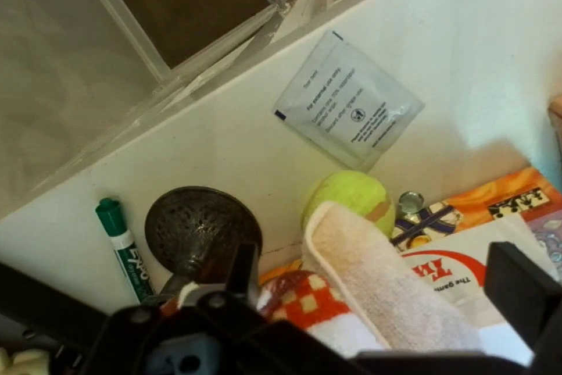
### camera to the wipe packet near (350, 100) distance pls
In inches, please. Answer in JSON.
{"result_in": 10.9}

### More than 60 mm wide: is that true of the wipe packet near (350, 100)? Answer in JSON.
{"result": true}

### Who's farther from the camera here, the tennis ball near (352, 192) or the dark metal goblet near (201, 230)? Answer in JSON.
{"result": "dark metal goblet"}

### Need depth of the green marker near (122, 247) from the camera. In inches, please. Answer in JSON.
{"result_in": 12.9}

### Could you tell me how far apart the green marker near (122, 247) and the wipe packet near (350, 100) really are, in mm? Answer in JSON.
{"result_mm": 204}

